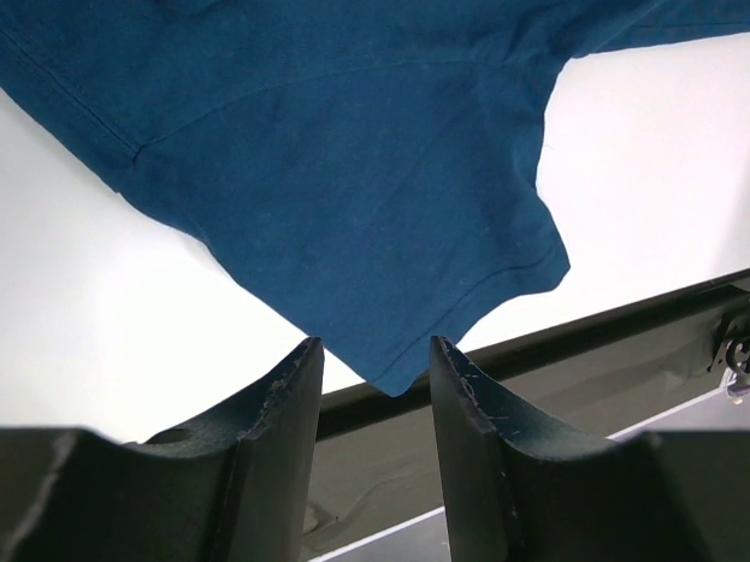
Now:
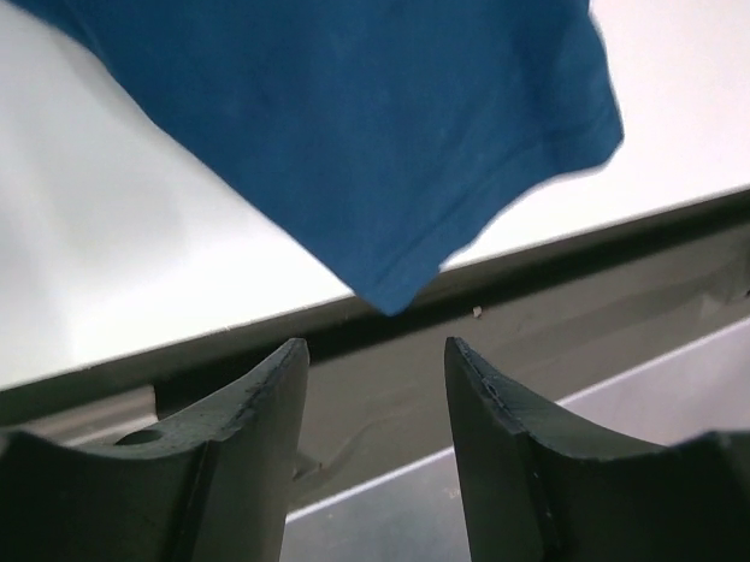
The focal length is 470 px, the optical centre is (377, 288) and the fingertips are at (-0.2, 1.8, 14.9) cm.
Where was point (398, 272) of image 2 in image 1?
[400, 365]
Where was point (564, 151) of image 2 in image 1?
[523, 279]
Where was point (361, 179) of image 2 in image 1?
[372, 304]
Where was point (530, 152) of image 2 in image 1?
[498, 278]
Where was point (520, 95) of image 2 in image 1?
[488, 242]
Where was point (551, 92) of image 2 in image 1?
[511, 241]
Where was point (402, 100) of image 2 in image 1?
[402, 251]
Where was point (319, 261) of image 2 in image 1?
[340, 360]
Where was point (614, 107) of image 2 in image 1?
[560, 248]
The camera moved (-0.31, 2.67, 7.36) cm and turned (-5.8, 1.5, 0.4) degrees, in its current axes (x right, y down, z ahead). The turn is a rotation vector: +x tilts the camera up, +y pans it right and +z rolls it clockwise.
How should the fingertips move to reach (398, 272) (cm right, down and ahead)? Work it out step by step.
Same point in image 1: (400, 365)
Lens distortion: small
With the camera's turn undone = (400, 365) rotated by (5.8, -1.5, -0.4) degrees = (388, 317)
Disparity in y = 317 - 272 = 45 px
Pixels from centre = 317 - 288 = 29 px
Depth = (focal length * move down - pixels from centre * move ahead) / disparity = (470 * 2.67 - 29 * 7.36) / 45 = (1254.9 - 213.44) / 45 = 1041.46 / 45 = 23.1 cm
Right of the camera = (x - centre x) * depth / focal length = (398 - 377) * 23.1 / 470 = 1.0 cm
Down from the camera = (y - centre y) * depth / focal length = (272 - 288) * 23.1 / 470 = -0.8 cm
From the fingertips = (right, down, depth) - fingertips = (1.0, -0.8, 23.1) - (-0.2, 1.8, 14.9) = (1.2, -2.6, 8.2) cm
Between the fingers? no
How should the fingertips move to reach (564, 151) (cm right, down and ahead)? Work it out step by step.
Same point in image 1: (523, 279)
Lens distortion: small
With the camera's turn undone = (523, 279) rotated by (5.8, -1.5, -0.4) degrees = (510, 230)
Disparity in y = 230 - 151 = 79 px
Pixels from centre = 230 - 288 = -58 px
Depth = (focal length * move down - pixels from centre * move ahead) / disparity = (470 * 2.67 - (-58) * 7.36) / 79 = (1254.9 - (-426.88)) / 79 = 1681.78 / 79 = 21.3 cm
Right of the camera = (x - centre x) * depth / focal length = (564 - 377) * 21.3 / 470 = 8.5 cm
Down from the camera = (y - centre y) * depth / focal length = (151 - 288) * 21.3 / 470 = -6.2 cm
From the fingertips = (right, down, depth) - fingertips = (8.5, -6.2, 21.3) - (-0.2, 1.8, 14.9) = (8.7, -8.0, 6.4) cm
Between the fingers? no
